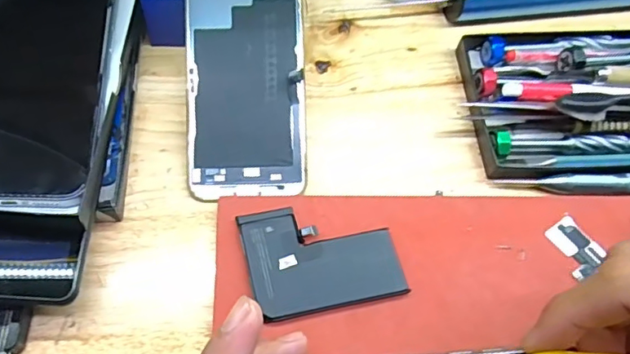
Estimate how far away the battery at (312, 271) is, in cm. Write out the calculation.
Edge pixels: (248, 271), (392, 240)
Actual size ≈ 7.6 cm
Size in the image = √((392 − 248)² + (271 − 240)²) = 147 px
Focal length ≈ 530 px
Depth = focal length × actual size ÷ size in the image = 530 × 7.6 ÷ 147 = 27.4 cm
